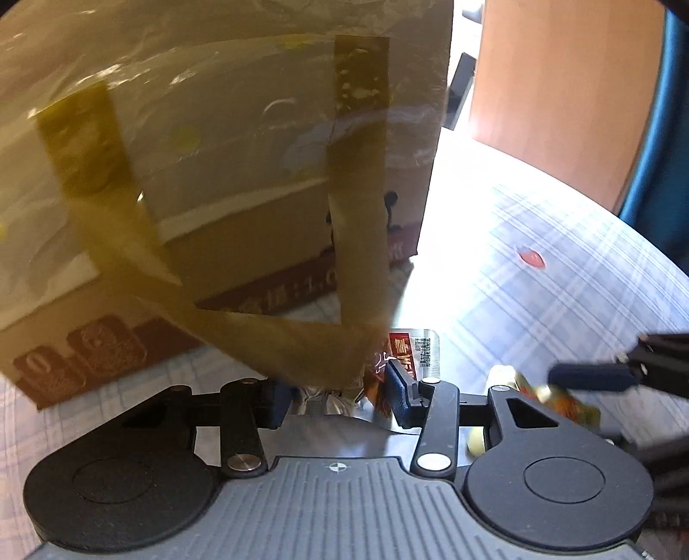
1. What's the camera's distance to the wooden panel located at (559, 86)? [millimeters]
318 mm, roughly.
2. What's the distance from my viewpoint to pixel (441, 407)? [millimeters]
About 84 mm.
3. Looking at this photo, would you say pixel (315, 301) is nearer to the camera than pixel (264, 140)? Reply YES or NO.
NO
